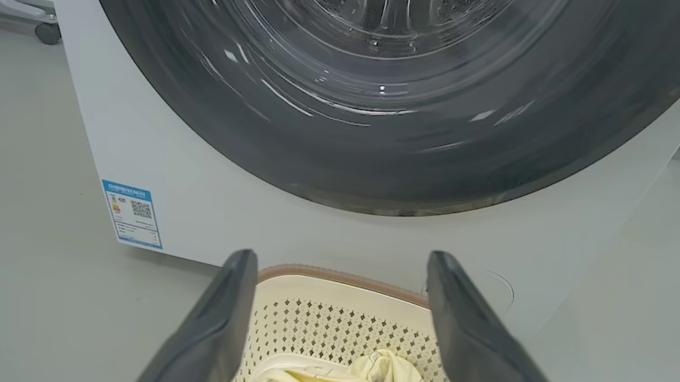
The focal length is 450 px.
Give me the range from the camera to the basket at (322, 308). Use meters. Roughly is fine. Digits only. 0.50
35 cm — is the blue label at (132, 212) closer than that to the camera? Nope.
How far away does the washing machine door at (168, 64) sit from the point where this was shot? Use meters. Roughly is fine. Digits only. 0.40
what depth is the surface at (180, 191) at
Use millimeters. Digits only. 532
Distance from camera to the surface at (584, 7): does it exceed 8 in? Yep.
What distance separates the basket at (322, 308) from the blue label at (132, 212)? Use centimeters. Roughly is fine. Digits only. 28
